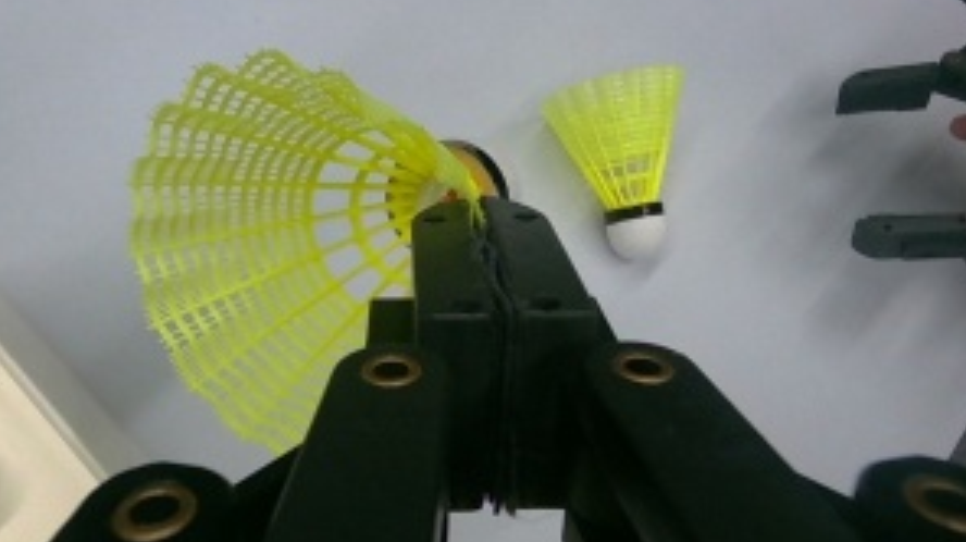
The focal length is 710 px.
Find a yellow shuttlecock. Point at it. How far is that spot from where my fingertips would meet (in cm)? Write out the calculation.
Where the fingertips would meet: pixel (455, 257), depth ≈ 10.8 cm
Yellow shuttlecock: pixel (608, 115), depth ≈ 30.4 cm
Forward = object depth - fingertip depth = 30.4 - 10.8 = 19.6 cm
Right of the fingertips ≈ 7.4 cm
Down from the fingertips ≈ -6.9 cm
Distance = √(forward² + right² + down²) = √(19.6² + 7.4² + (-6.9)²) = 22.1 cm
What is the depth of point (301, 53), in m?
0.342
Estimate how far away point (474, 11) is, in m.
0.368
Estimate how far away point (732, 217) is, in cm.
35.5
